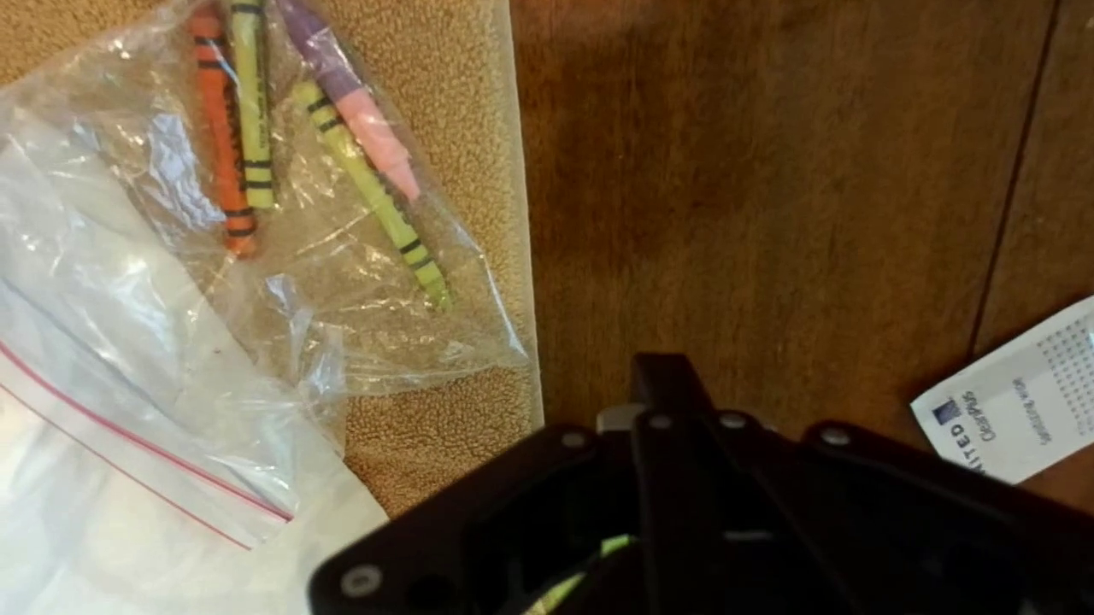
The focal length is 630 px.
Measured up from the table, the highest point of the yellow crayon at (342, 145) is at 16mm.
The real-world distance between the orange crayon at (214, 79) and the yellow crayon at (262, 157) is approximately 25mm.
